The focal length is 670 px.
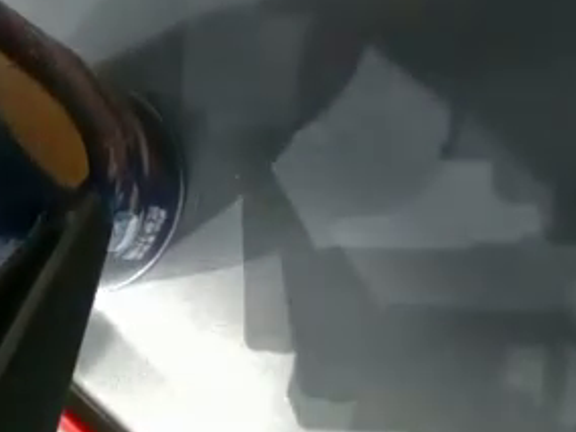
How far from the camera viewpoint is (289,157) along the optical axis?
0.727ft

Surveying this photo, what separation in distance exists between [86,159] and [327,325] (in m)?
0.103

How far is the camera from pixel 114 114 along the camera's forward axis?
0.162 meters

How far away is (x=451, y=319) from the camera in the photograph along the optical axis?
0.212 metres

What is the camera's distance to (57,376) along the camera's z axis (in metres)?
0.102

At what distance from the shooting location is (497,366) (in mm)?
209

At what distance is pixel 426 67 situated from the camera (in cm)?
22.3

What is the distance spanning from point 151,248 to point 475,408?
0.372 feet

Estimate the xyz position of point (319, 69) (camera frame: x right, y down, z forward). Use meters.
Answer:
(0.011, -0.049, 0.225)

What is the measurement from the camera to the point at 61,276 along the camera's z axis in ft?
0.336

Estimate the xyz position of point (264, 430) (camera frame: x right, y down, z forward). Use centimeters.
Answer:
(-0.7, 6.8, 21.1)

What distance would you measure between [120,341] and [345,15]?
131 mm

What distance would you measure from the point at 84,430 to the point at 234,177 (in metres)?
0.094

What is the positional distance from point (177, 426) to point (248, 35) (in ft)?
0.429

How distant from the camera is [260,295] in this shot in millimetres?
216

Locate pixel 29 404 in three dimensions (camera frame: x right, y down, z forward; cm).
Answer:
(-3.5, 2.5, 9.1)

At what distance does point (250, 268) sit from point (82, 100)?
0.300 feet

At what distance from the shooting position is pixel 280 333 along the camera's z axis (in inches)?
8.44
